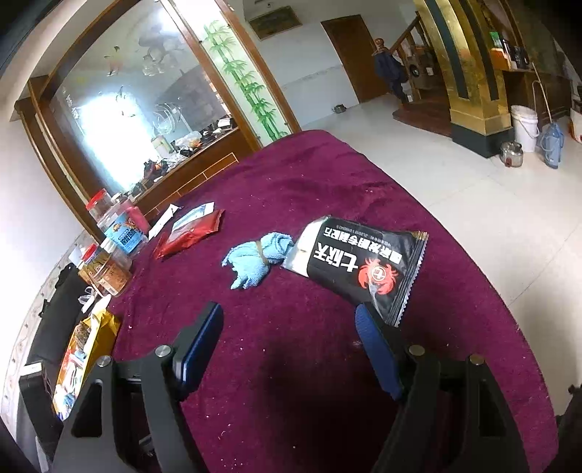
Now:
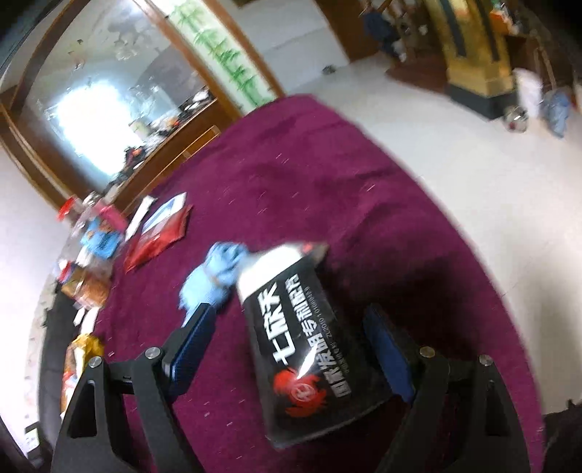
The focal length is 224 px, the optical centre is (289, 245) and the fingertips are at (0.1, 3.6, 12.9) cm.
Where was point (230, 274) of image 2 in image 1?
[274, 249]
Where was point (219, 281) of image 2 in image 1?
[265, 254]
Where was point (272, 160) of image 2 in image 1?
[299, 177]
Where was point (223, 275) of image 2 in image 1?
[268, 249]
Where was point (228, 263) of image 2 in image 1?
[272, 241]
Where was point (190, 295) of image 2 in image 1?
[238, 262]
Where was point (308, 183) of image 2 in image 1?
[328, 191]
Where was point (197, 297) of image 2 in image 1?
[244, 265]
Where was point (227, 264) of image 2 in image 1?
[272, 241]
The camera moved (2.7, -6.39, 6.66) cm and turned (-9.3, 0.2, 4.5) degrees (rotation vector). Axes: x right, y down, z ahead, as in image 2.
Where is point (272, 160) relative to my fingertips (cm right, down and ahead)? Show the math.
Same point in image 1: (299, 177)
Lens distortion: too large to triangulate
Estimated depth ≈ 29.6 cm
Right of the camera ≈ -2.4 cm
Down from the camera ≈ -11.8 cm
From the fingertips = (right, down, depth) - fingertips = (-2.4, -11.8, 29.6) - (0.1, 3.6, 12.9) = (-2.5, -15.4, 16.7) cm
Between the fingers? no
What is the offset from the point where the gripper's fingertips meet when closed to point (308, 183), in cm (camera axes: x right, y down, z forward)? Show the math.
Same point in image 1: (328, 191)
Lens distortion: small
With the camera's turn undone = (328, 191) rotated by (9.3, -0.2, -4.5) degrees = (323, 148)
Parallax in y = 148 - 183 = -35 px
Pixels from centre = 148 - 245 = -97 px
Depth = (focal length · move down - pixels from centre · move ahead) / parallax = (224 · (-6.39) - (-97) · 6.66) / (-35) = (-1431.36 - (-646.02)) / (-35) = -785.34 / (-35) = 22.4 cm
Right of the camera ≈ 1.9 cm
Down from the camera ≈ -6.4 cm
From the fingertips = (right, down, depth) - fingertips = (1.9, -6.4, 22.4) - (0.1, 3.6, 12.9) = (1.8, -10.0, 9.5) cm
Between the fingers? no
